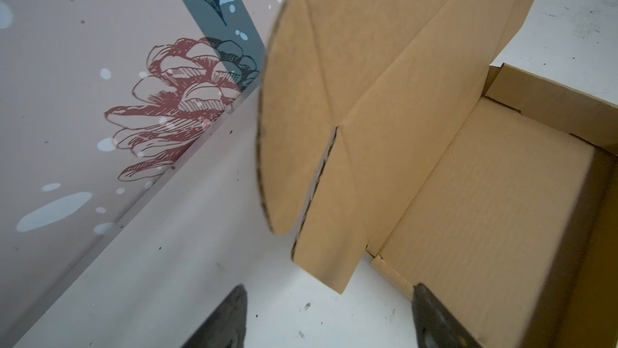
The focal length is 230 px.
Query: What lateral correction lines the TCP up with the box @ 532,162? Reply in plain English.
Result: For the fingers to line up with the box @ 532,162, the hand should shift 25.0 cm right.
Query: The box @ 532,162: how far in front of the fingers, along the direction the hand points? Reply in plain English.
Result: Only counting the approach direction, the box @ 532,162 is forward of the fingertip plane by 19.0 cm.
